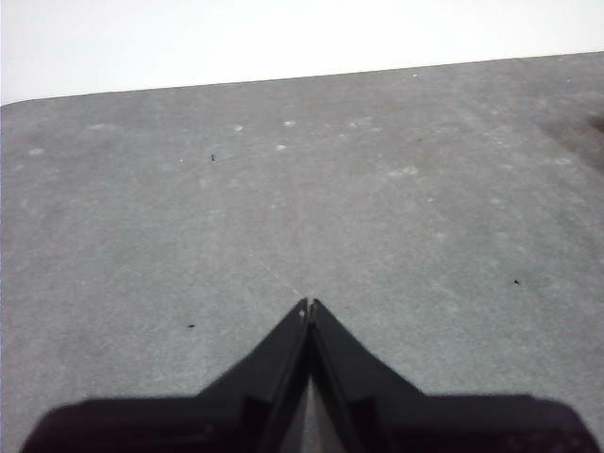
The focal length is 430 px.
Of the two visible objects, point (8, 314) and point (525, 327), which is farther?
point (8, 314)

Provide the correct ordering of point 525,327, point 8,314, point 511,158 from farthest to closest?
point 511,158, point 8,314, point 525,327

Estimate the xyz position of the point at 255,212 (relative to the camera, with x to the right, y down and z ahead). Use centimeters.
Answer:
(-4.8, -1.3, 37.9)

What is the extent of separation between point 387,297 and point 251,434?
0.233 meters

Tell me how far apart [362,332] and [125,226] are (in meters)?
0.227

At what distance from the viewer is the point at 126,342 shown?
0.262 meters

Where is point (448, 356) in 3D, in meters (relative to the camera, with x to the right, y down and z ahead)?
(0.079, 0.073, 0.244)

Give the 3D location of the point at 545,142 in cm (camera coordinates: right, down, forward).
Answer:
(25.6, -9.1, 46.6)

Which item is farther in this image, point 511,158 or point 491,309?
point 511,158

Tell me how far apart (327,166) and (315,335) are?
35.2 centimetres

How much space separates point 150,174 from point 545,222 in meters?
0.373

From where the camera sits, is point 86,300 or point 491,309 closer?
point 491,309

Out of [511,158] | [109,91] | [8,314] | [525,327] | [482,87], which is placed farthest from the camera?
[109,91]

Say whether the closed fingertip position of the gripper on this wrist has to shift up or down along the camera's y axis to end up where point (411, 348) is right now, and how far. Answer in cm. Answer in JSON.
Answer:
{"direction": "down", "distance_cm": 4.4}

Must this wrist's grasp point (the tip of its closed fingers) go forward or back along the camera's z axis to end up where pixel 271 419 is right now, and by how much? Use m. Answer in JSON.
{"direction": "back", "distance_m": 0.060}

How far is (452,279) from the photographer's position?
0.971ft

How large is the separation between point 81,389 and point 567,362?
26.7cm

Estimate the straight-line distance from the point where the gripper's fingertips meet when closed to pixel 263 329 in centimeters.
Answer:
14.1

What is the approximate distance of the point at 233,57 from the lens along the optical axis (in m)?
0.673

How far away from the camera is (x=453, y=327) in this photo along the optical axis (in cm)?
26.1

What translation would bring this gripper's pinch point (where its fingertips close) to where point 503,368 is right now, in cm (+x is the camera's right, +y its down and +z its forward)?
(10.6, 5.0, 10.3)

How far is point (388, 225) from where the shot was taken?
1.158 feet

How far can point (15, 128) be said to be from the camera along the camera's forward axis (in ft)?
1.870

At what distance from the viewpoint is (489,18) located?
0.692 metres

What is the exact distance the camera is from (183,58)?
2.182 feet

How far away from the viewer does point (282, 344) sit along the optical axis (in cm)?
9.9

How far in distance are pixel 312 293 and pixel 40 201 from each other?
292 mm
